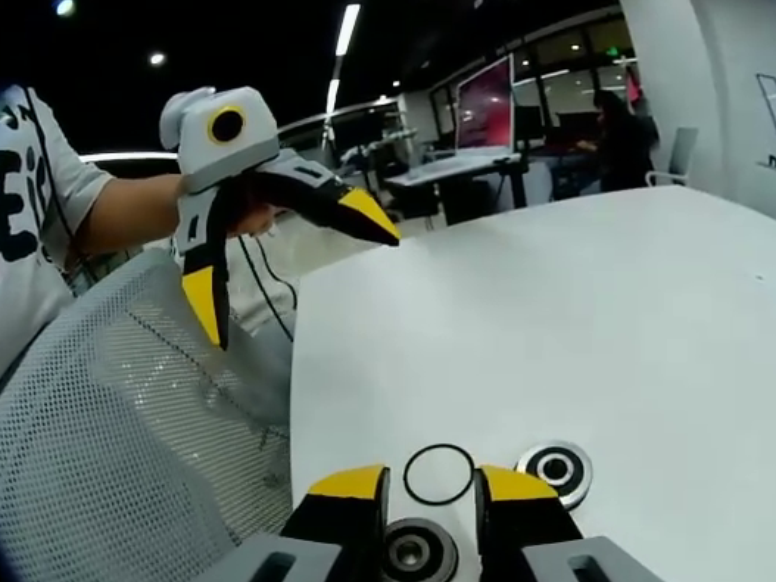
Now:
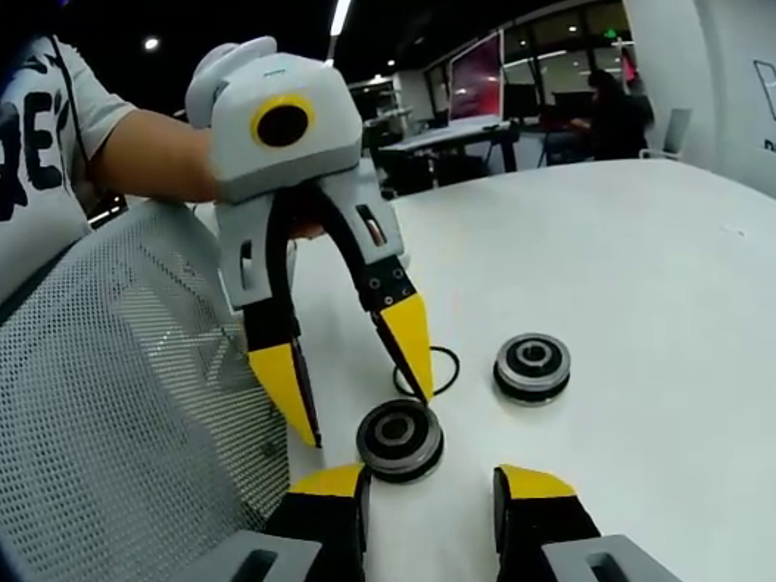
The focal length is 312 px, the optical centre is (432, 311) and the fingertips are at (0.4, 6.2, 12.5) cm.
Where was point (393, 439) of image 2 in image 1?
[409, 565]
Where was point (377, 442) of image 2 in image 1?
[393, 567]
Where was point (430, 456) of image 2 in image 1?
[445, 579]
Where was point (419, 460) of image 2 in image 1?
out of view
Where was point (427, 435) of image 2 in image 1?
[442, 561]
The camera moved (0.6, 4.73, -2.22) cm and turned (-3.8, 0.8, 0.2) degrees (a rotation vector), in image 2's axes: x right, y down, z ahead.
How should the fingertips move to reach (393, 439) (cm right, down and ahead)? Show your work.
In image 1: (409, 565)
Lens distortion: too large to triangulate
Estimated depth ~ 13.6 cm
Right of the camera ~ -1.8 cm
Down from the camera ~ 6.0 cm
From the fingertips = (right, down, depth) - fingertips = (-1.8, 6.0, 13.6) - (0.4, 6.2, 12.5) = (-2.2, -0.2, 1.1) cm
Between the fingers? maybe
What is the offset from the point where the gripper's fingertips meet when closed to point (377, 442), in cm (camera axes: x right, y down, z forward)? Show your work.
In image 1: (393, 567)
Lens distortion: too large to triangulate
Estimated depth ~ 13.6 cm
Right of the camera ~ -2.6 cm
Down from the camera ~ 6.2 cm
From the fingertips = (right, down, depth) - fingertips = (-2.6, 6.2, 13.6) - (0.4, 6.2, 12.5) = (-3.0, 0.0, 1.1) cm
Between the fingers? maybe
